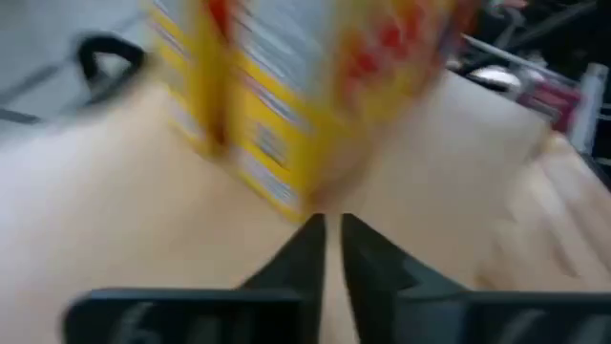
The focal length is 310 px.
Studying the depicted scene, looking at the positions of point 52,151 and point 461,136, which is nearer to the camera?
point 52,151

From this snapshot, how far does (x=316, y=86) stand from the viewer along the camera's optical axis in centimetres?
10.8

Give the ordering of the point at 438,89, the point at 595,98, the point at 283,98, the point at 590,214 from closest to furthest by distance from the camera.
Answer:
the point at 283,98 < the point at 438,89 < the point at 590,214 < the point at 595,98

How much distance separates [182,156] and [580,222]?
0.49 metres

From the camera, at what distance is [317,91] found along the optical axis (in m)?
0.11

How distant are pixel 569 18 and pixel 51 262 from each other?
0.70m

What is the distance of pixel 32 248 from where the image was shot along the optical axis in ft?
0.38

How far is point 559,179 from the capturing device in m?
0.46

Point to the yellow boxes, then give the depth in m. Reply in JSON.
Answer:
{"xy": [287, 105], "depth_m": 0.114}

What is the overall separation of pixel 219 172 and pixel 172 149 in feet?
0.10

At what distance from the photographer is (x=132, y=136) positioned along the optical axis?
167mm

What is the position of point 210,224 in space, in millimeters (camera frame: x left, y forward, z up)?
(43, 137, -22)

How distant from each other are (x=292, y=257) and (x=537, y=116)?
0.979ft

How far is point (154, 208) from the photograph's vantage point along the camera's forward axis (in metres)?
0.14

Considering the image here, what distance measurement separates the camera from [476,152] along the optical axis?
0.712 feet

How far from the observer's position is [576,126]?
0.55 m

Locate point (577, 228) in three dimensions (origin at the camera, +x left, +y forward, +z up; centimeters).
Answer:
(-34.5, 39.2, -6.9)

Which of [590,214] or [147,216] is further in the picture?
[590,214]
